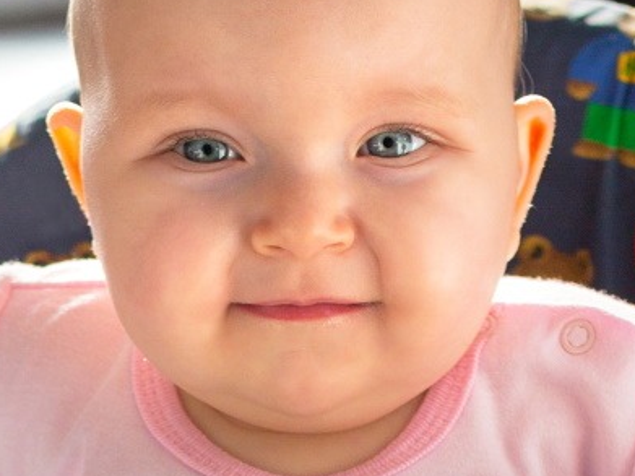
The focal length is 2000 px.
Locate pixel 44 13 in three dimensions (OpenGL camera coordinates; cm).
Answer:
(-50, 41, -365)

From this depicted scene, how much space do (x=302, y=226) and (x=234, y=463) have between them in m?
0.15

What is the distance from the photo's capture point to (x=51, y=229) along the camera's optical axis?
101 cm

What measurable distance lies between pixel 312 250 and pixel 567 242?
1.17 ft

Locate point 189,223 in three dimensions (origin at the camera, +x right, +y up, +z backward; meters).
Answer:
(-0.05, 0.01, -0.71)

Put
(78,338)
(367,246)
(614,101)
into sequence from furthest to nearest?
(614,101), (78,338), (367,246)

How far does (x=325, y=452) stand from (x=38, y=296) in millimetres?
153

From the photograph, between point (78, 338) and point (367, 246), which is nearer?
point (367, 246)

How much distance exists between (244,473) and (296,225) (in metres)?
0.15

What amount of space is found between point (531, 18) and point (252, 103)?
38cm

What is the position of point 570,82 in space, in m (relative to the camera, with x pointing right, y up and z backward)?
(0.13, 0.08, -1.00)

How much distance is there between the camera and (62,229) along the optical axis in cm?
101

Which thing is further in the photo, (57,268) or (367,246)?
(57,268)

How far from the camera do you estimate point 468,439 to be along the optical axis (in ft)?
2.59

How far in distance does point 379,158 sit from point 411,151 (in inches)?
0.5

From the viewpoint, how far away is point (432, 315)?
28.6 inches

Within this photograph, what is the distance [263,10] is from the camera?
68 centimetres

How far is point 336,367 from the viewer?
0.72m

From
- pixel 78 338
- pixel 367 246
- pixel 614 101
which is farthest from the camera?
pixel 614 101

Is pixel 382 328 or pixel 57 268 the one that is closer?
pixel 382 328

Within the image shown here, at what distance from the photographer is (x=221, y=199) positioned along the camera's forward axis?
70 cm

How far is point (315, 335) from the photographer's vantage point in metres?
0.71

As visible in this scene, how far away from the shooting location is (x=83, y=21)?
75cm
